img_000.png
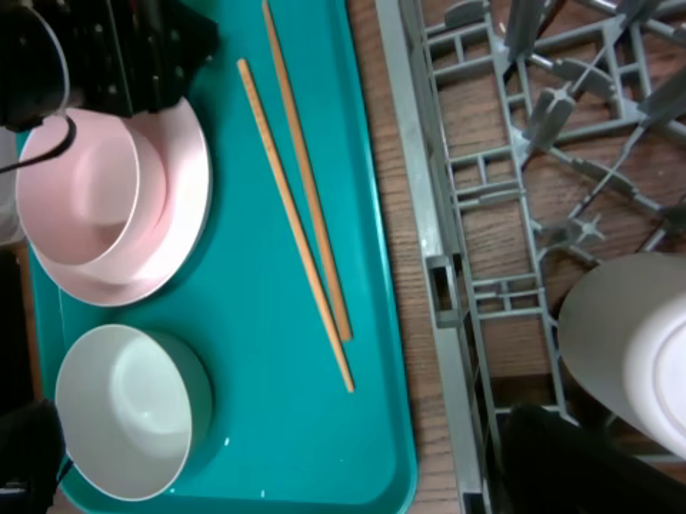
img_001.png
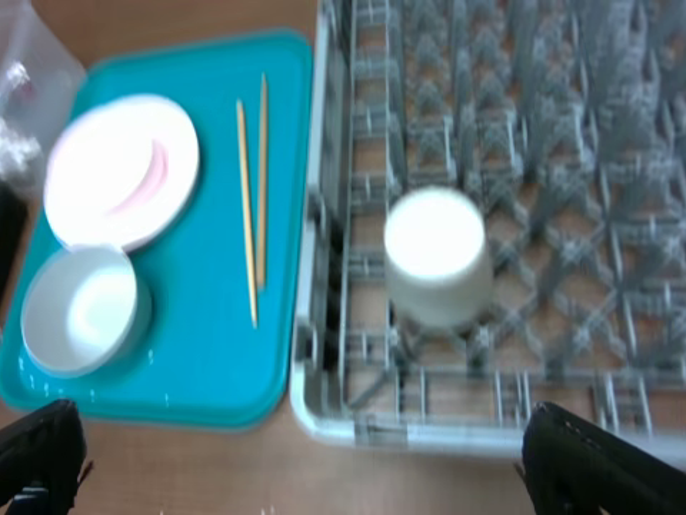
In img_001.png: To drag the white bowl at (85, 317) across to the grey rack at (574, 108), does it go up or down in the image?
up
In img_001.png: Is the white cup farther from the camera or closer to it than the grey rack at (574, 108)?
closer
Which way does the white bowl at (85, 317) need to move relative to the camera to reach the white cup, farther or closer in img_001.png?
closer
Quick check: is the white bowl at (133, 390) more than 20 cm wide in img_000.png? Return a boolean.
False
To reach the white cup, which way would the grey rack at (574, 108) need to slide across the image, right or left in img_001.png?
left
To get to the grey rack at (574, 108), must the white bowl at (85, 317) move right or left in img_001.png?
right
